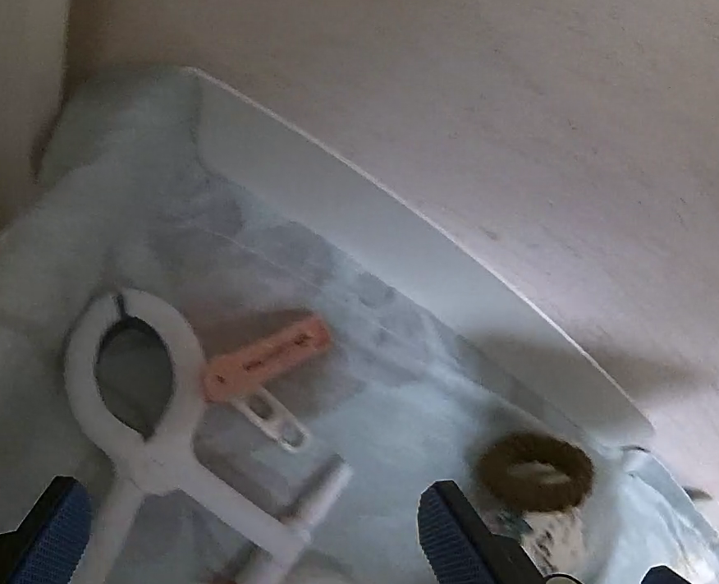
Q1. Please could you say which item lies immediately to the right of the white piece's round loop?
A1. The orange-pink item

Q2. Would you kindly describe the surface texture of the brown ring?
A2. Fuzzy

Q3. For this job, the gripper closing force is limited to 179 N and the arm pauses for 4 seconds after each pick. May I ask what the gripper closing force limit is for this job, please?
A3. 179 N

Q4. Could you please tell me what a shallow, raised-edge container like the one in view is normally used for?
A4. Holding small items

Q5. How far does the camera sit from the pink clip at column 267, row 359, in centimetres? Digits only.
A5. 15.5

